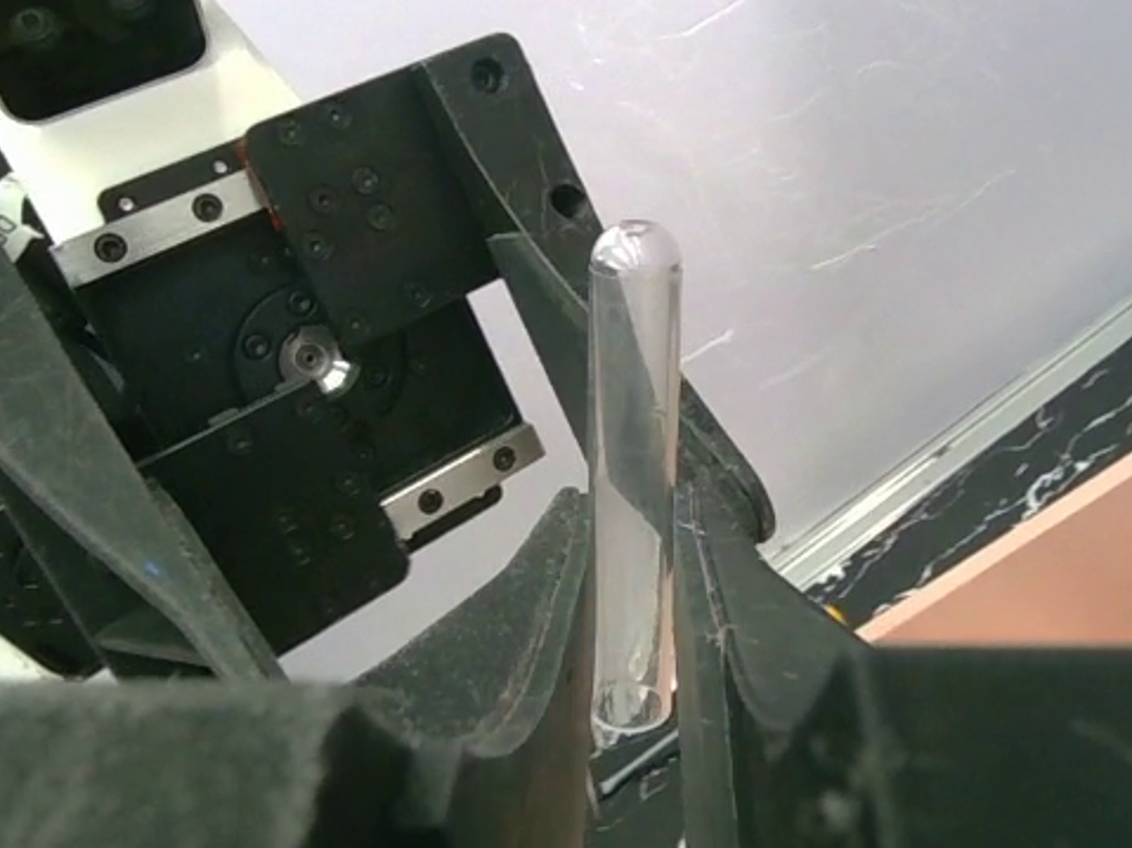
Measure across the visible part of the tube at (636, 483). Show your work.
Real span: about 1.2 cm
Edges: (588, 482), (673, 484)
Apparent span = sqrt((673 - 588)^2 + (484 - 482)^2) = 85 px
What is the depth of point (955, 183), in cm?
72.8
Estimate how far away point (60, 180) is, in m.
0.201
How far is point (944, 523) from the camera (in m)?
0.672
